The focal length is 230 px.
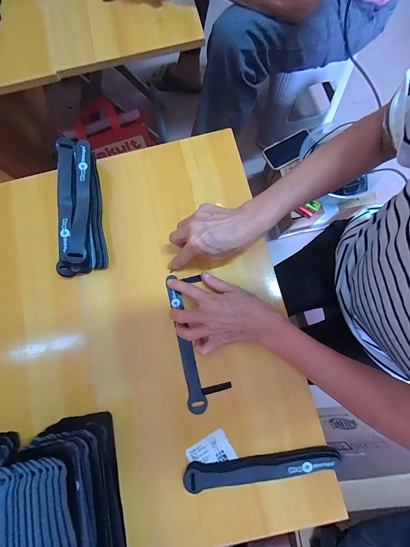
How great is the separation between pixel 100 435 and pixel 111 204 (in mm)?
338

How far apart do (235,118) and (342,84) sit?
16.82 inches

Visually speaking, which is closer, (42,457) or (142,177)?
(42,457)

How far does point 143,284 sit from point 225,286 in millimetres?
135

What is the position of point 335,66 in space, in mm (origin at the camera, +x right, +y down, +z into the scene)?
(369, -586, 655)

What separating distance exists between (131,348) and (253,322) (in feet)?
0.64

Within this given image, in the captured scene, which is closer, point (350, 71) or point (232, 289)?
point (232, 289)

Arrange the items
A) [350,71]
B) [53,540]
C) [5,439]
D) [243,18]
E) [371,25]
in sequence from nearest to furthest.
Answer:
[53,540], [5,439], [243,18], [371,25], [350,71]

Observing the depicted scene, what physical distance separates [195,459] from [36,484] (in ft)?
0.59

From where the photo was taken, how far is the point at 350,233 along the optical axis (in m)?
0.41

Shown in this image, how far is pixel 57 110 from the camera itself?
1025 mm

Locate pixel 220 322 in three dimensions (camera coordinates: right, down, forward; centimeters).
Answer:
(2.1, 6.7, 31.5)

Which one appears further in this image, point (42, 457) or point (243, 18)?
point (243, 18)

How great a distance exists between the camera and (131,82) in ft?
2.92

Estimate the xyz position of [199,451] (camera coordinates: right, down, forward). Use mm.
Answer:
(-7, 243, 316)

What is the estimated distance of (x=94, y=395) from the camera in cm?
34.4

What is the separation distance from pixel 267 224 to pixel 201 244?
8.8 centimetres

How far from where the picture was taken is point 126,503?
295 millimetres

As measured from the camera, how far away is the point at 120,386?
345mm

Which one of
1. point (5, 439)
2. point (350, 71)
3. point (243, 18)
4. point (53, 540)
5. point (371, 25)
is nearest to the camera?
point (53, 540)

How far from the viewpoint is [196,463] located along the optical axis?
0.31 meters

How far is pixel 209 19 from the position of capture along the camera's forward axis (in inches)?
18.97

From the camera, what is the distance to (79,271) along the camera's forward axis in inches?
14.02
